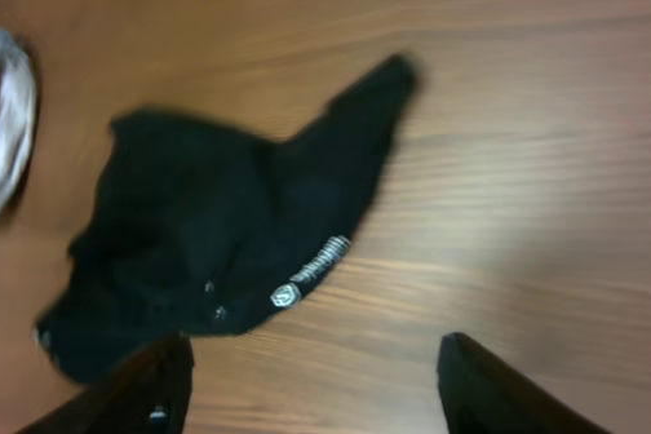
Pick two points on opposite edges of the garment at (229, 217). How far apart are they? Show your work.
Actual size ≈ 24.4 cm
Edge pixels: (197, 117), (263, 321)
Size in pixels = sqrt((263 - 197)^2 + (321 - 117)^2) = 214 px
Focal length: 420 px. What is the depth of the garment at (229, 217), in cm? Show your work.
Distance = focal length * actual size / size in pixels = 420 * 24.4 / 214 = 47.9 cm
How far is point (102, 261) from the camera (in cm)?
51.0
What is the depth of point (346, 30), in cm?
42.3
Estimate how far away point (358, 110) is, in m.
0.385
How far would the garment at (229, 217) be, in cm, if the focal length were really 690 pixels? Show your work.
Distance = focal length * actual size / size in pixels = 690 * 24.4 / 214 = 78.7 cm
